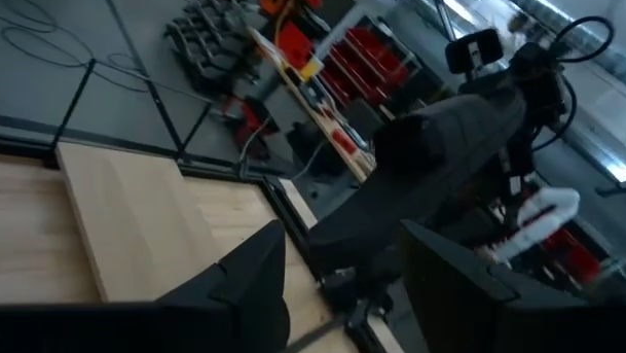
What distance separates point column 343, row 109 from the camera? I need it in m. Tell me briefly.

In this image, the depth of point column 343, row 109 is roughly 3.208 metres.

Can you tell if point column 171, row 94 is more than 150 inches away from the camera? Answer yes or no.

no

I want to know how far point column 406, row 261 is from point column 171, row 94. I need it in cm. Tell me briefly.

The distance separating point column 406, row 261 and point column 171, row 94 is roughly 314.1 centimetres.

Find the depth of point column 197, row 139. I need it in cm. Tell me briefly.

Point column 197, row 139 has a depth from the camera of 271.2 centimetres.

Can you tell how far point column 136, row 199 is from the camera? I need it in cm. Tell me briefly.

The distance from the camera to point column 136, row 199 is 50.3 centimetres.

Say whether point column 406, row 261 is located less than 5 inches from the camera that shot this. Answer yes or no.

yes

